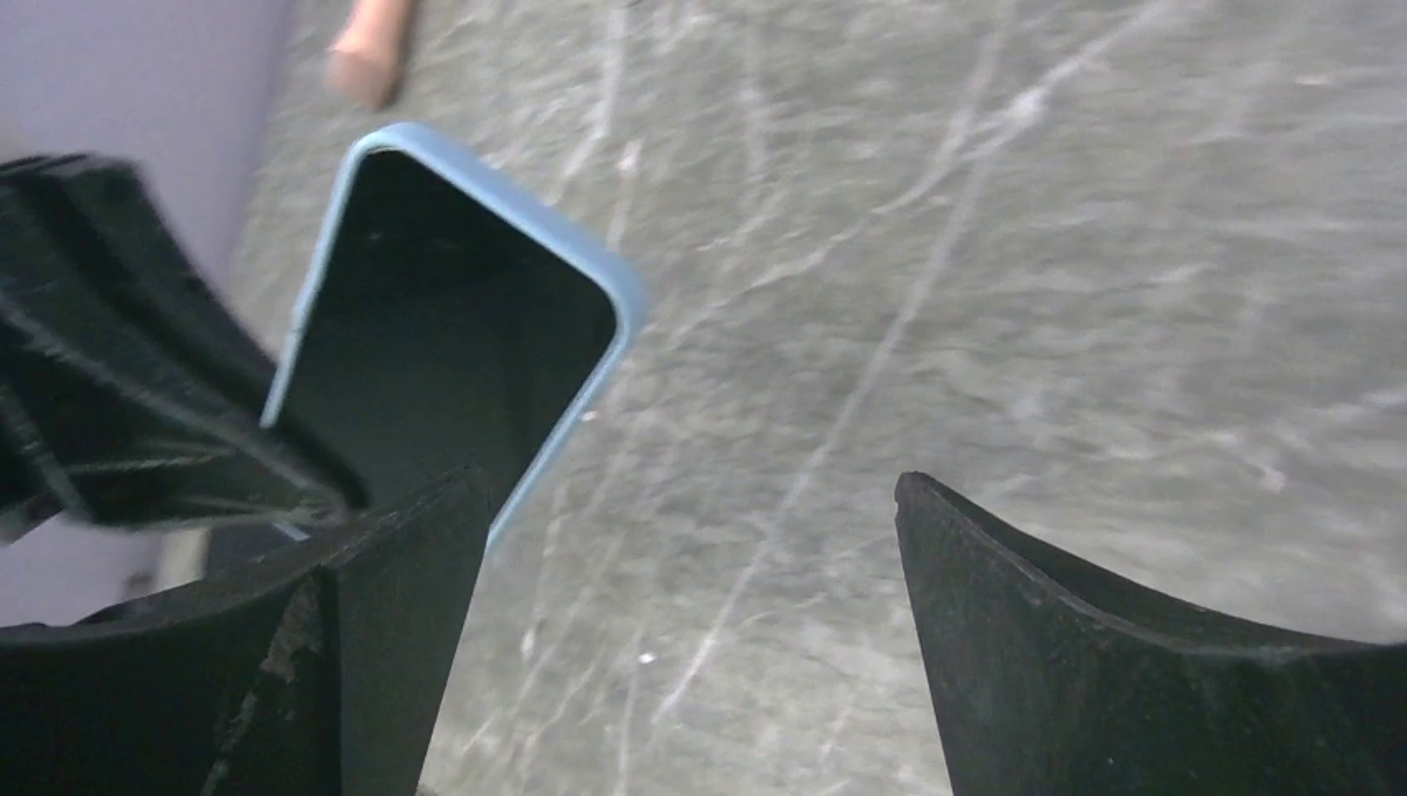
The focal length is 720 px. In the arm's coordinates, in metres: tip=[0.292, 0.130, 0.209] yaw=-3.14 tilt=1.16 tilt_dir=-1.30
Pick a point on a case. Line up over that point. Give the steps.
Case: at (576, 256)
Going straight down, the gripper lands at: (940, 521)
Error right in the picture ≈ -0.020 m
Error up in the picture ≈ 0.049 m
Picture right, in the arm's axes = (cos(yaw), sin(yaw)) = (cos(-3.14), sin(-3.14)) = (-1.000, -0.002)
Picture up, in the arm's axes = (-sin(yaw), cos(yaw)) = (0.002, -1.000)
Move = error right * picture right + error up * picture up = -0.020 * (-1.000, -0.002) + 0.049 * (0.002, -1.000) = (0.020, -0.049) m
Goal = tip + move = (0.292, 0.130) + (0.020, -0.049) = (0.312, 0.081) m
Distance to move = sqrt(0.020^2 + (-0.049)^2) = 0.053 m
Lined up to begin with (within 0.02 m)? 0.053 >= 0.02, so no
